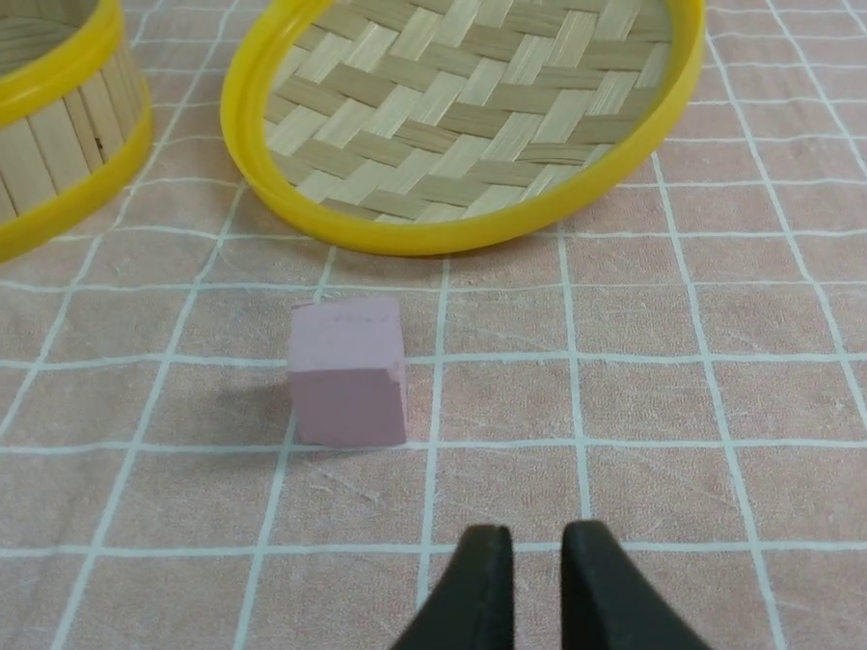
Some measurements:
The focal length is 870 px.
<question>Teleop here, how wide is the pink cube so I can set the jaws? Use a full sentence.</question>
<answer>From the image, the width of the pink cube is estimated at 3.4 cm.</answer>
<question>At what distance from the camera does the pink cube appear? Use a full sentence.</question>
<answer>The distance from the camera to the pink cube is 26.6 cm.</answer>
